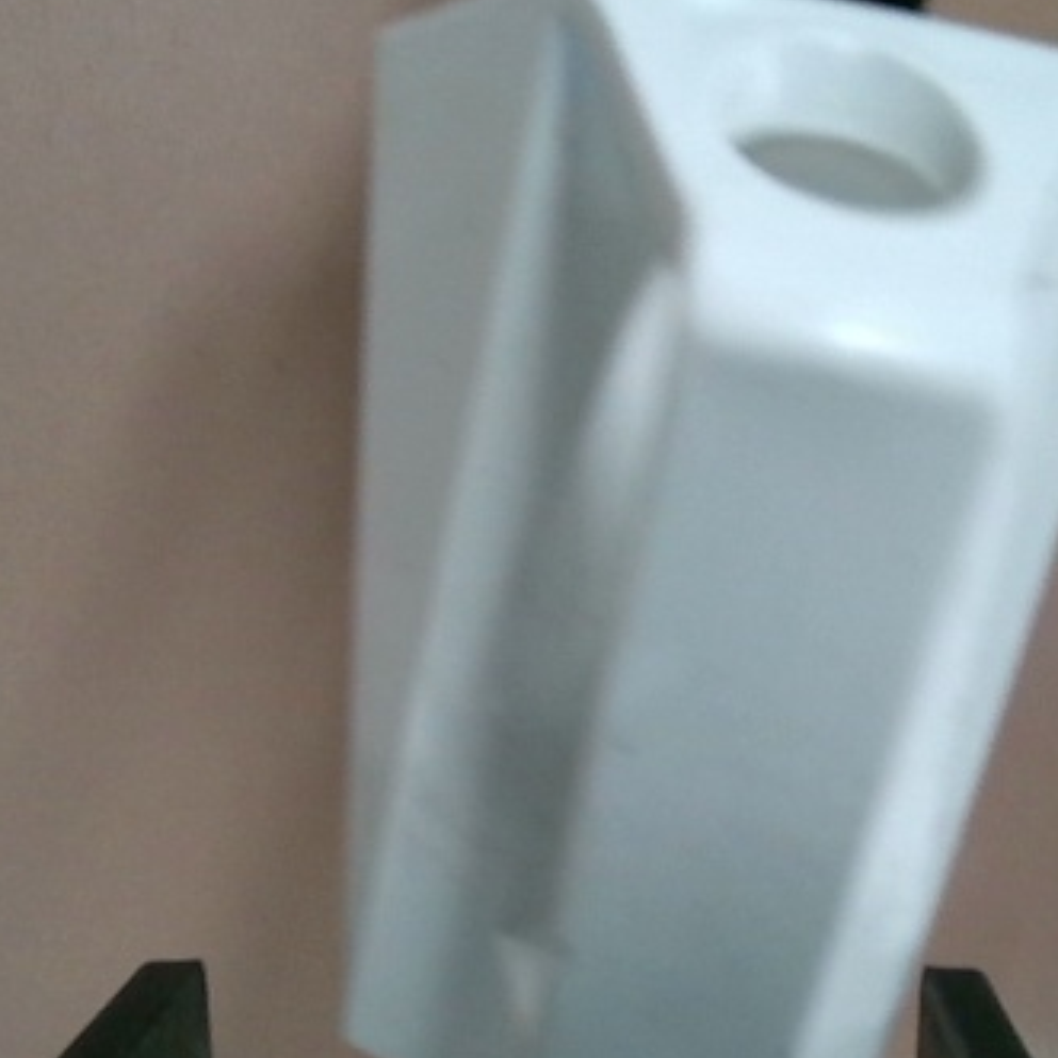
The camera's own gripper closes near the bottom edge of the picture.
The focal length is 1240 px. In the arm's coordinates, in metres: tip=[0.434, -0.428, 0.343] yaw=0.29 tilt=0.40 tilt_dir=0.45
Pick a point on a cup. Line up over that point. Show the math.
Cup: pixel (711, 596)
Where the gripper would land: (486, 958)
Offset right in the image ≈ 0.017 m
Offset up in the image ≈ 0.060 m
Image right, in the arm's axes = (cos(yaw), sin(yaw)) = (cos(0.29), sin(0.29)) = (0.958, 0.286)
Image up, in the arm's axes = (-sin(yaw), cos(yaw)) = (-0.286, 0.958)
Move = offset right × image right + offset up × image up = 0.017 × (0.958, 0.286) + 0.060 × (-0.286, 0.958) = (-0.001, 0.062) m
Target = tip + move = (0.434, -0.428) + (-0.001, 0.062) = (0.433, -0.366) m
Distance to move = √((-0.001)² + 0.062²) = 0.062 m
Lined up before the move (within 0.02 m)? 0.062 ≥ 0.02, so no
